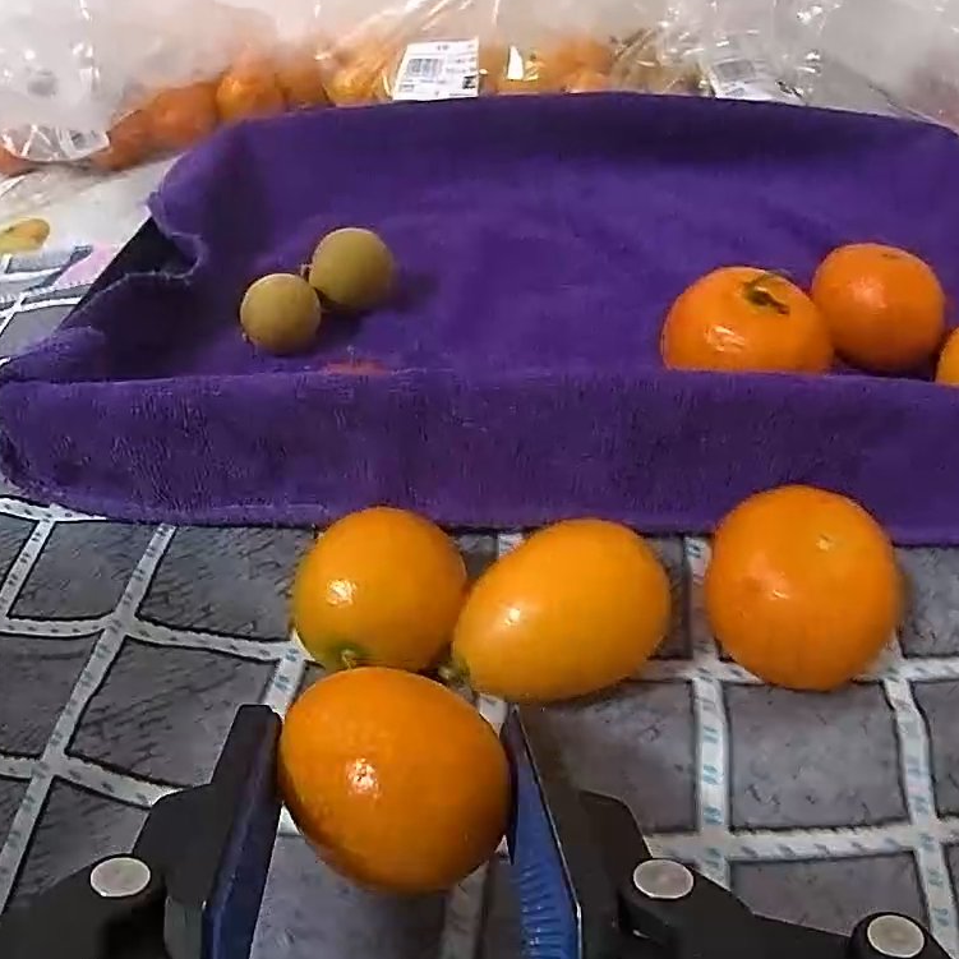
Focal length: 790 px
- Hey, how wide's the orange seen at [393, 775]? Round it.
- I'd put it at 0.03 m.
- Compare the depth of the purple towel seen at [543, 227] and the orange seen at [393, 775]. Which is farther?
- The purple towel is deeper.
- How far is the orange seen at [393, 775] away from the purple towel seen at [543, 227]? Round it.
- That's roughly 0.23 m.
